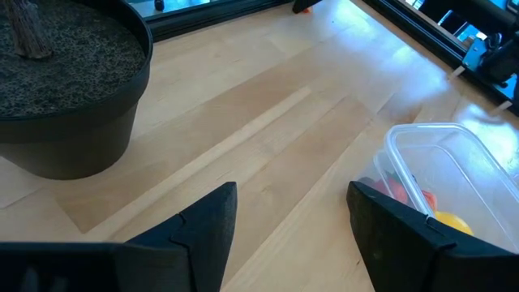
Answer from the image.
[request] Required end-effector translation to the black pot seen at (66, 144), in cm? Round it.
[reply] That's 12 cm to the left, 1 cm up and 4 cm forward.
